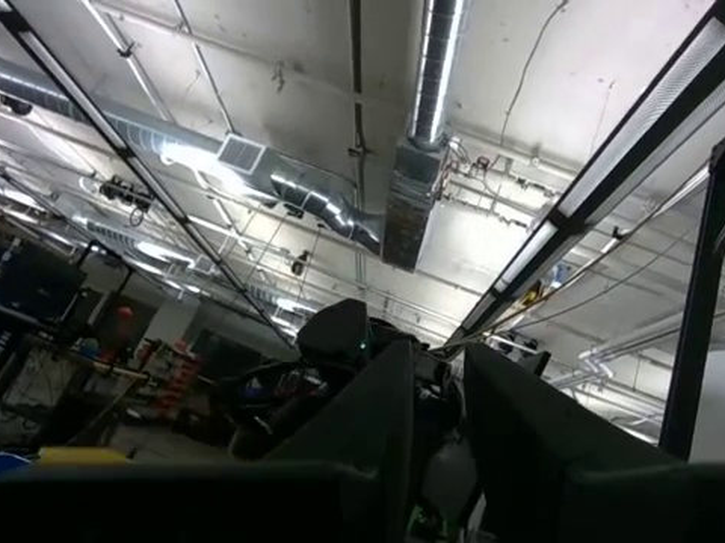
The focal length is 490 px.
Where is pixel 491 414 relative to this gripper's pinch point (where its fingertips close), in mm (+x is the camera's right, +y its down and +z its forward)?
(4, 4, -28)

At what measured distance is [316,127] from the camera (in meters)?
3.189

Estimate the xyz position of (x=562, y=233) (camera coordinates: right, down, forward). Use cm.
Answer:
(93.1, -17.9, 221.5)

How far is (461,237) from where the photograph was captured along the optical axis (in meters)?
3.592

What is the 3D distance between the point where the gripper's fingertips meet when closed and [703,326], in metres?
0.860

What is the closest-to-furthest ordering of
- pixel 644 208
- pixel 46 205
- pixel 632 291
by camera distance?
pixel 644 208 → pixel 632 291 → pixel 46 205

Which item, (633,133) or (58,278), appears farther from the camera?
(58,278)

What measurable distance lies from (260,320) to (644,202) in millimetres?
3895

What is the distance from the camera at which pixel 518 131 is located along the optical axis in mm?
2588

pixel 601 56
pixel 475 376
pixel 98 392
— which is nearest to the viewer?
pixel 475 376

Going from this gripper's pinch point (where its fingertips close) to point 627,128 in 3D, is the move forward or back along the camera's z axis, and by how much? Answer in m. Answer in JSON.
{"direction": "forward", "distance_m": 1.491}

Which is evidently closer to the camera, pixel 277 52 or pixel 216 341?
pixel 277 52

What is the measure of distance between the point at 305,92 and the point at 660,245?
2.331 m

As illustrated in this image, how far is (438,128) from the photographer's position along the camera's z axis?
8.108 ft

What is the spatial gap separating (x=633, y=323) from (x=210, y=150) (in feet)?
11.158

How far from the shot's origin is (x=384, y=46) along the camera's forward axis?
2426mm

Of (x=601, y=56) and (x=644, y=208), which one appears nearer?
(x=601, y=56)

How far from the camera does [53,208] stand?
5.117 m

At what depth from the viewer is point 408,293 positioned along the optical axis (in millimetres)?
4789

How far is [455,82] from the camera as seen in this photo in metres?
2.462

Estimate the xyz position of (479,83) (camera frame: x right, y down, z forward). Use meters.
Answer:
(0.588, -0.941, 2.419)

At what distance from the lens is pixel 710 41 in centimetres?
120.2

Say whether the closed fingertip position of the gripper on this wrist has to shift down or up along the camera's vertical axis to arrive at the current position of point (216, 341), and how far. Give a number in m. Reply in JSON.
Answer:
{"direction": "down", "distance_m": 0.696}

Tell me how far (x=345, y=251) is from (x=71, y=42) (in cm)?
254.3

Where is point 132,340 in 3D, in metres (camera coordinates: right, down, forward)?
(-2.188, 0.658, 4.801)

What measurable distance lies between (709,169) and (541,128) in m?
1.752

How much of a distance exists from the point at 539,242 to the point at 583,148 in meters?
0.573
